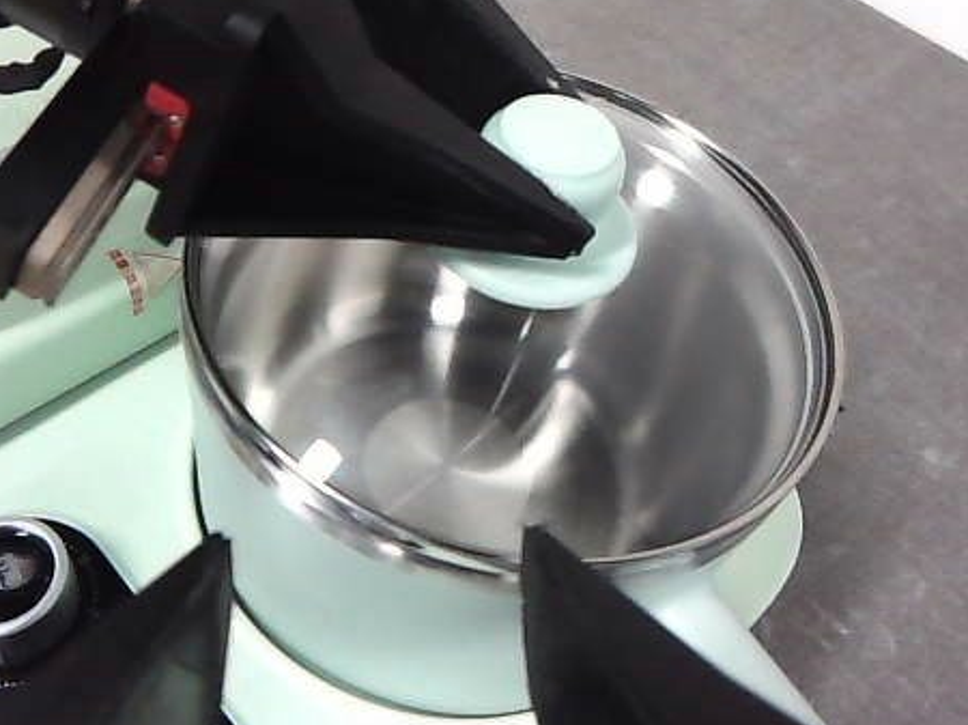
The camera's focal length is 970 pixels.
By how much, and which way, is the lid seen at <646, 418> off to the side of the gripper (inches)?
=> right: 3.1 in
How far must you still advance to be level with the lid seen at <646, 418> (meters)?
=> 0.152 m
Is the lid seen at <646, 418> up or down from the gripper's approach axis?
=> down
